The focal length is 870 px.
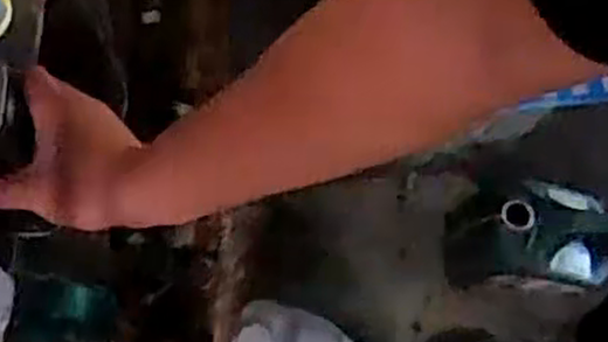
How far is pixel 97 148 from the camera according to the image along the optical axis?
1.811ft

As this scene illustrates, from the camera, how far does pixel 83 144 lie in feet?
1.812

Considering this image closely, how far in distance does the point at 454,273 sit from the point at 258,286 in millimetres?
298

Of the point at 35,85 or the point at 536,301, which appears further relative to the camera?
the point at 536,301

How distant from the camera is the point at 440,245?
1396mm

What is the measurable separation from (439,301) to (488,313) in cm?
7.2

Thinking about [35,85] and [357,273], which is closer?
[35,85]

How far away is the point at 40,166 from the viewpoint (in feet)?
1.803

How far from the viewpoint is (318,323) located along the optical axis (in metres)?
1.084

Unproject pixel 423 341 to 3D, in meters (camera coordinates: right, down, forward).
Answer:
(0.170, 0.246, 1.341)

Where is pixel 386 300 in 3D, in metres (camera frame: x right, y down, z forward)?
(0.120, 0.193, 1.373)

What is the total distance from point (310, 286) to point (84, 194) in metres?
0.843

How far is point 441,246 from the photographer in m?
1.395

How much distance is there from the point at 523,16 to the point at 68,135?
12.01 inches

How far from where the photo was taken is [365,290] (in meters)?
1.370

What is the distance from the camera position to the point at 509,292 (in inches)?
54.15

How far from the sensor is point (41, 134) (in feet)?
1.815

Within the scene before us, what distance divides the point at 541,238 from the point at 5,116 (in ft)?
2.540

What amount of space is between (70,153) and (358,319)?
0.874 metres

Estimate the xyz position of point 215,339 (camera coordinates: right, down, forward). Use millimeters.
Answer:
(-133, 248, 1315)
